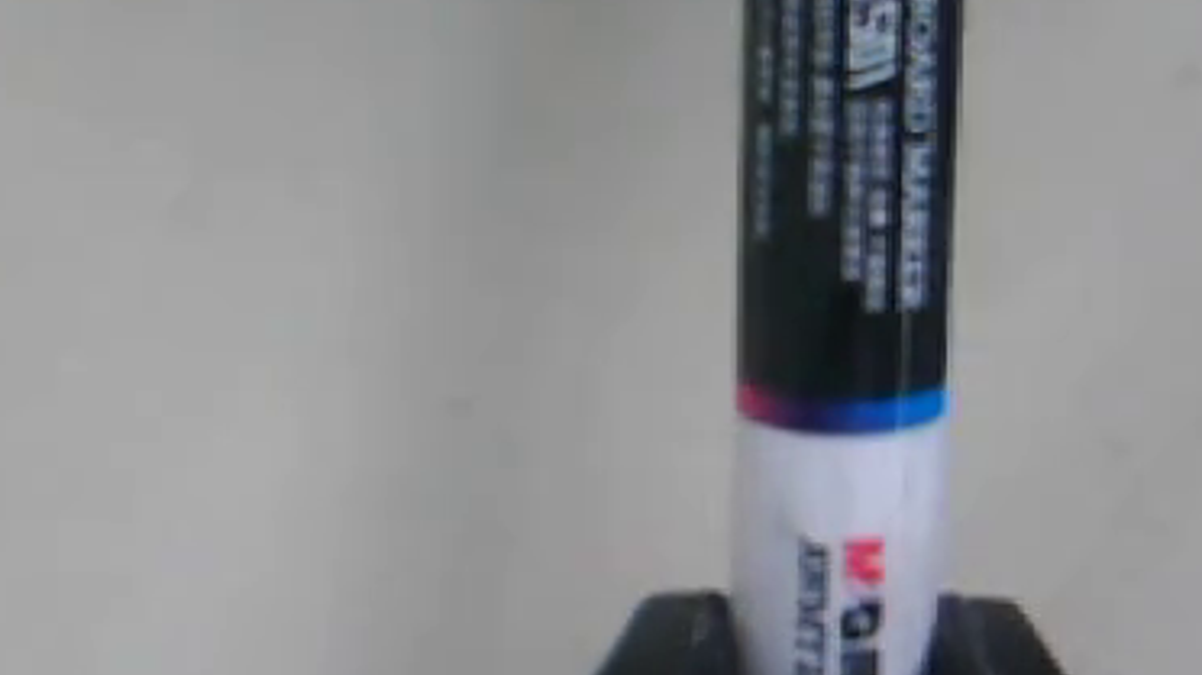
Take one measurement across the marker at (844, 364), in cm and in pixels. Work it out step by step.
Real span ≈ 1.3 cm
Endpoints: (736, 362), (943, 366)
Span in pixels = sqrt((943 - 736)^2 + (366 - 362)^2) = 207 px
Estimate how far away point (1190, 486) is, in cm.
19.6
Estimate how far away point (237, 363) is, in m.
0.156
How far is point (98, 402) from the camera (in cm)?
15.4
